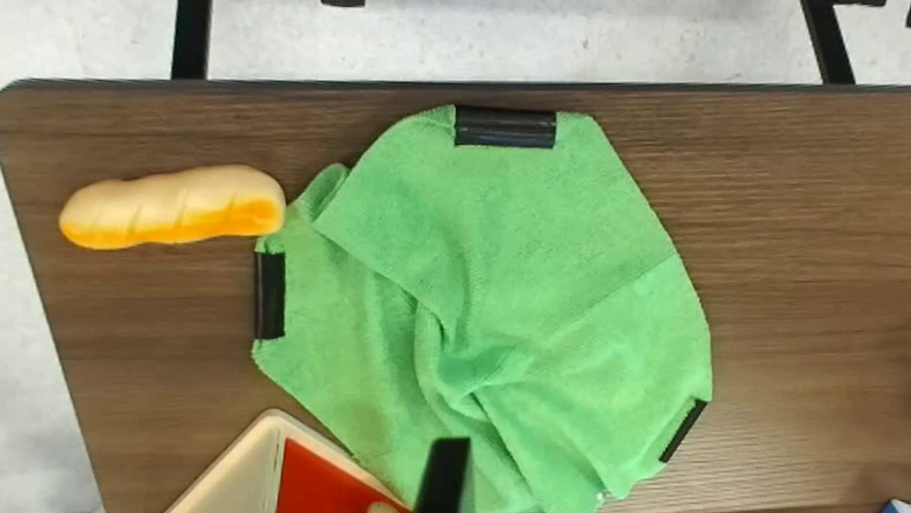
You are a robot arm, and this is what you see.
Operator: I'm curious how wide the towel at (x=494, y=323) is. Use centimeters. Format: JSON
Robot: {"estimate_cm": 22.3}
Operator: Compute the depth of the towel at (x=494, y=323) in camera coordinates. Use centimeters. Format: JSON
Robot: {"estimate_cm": 47.5}
